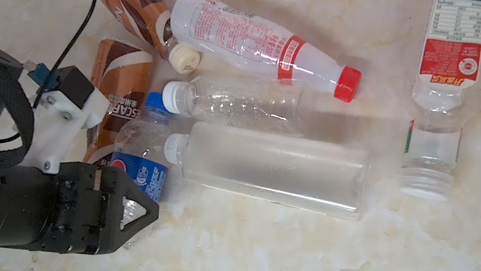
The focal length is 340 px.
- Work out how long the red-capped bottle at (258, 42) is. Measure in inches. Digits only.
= 8.0
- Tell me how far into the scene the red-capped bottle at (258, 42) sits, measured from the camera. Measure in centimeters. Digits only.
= 32.7
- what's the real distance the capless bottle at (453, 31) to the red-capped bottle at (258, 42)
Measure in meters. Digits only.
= 0.169
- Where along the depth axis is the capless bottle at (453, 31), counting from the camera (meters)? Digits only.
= 0.268
